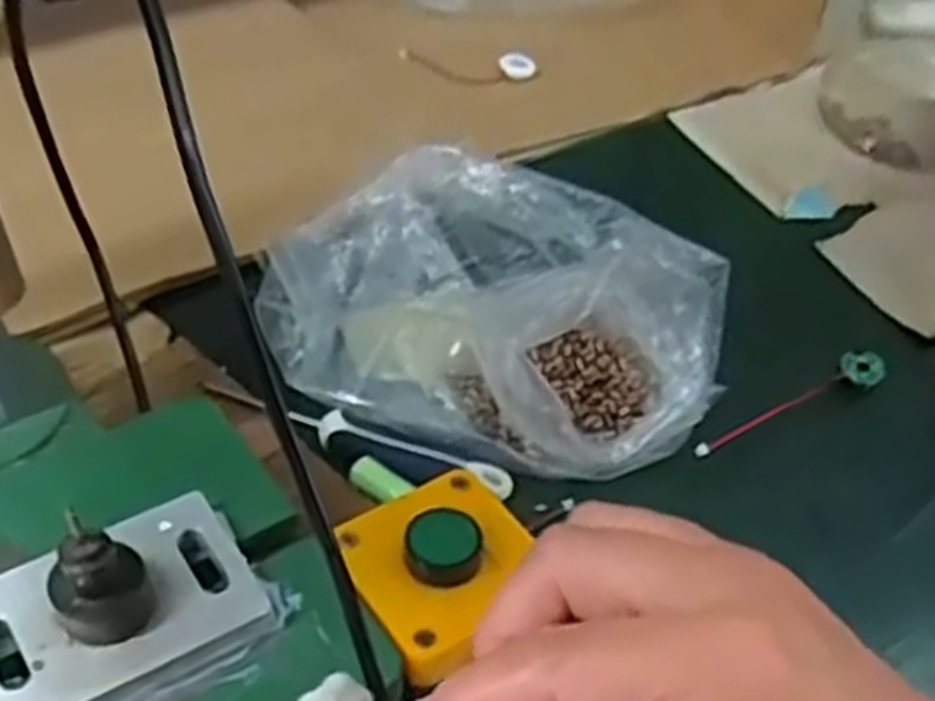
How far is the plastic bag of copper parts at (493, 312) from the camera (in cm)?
52.3
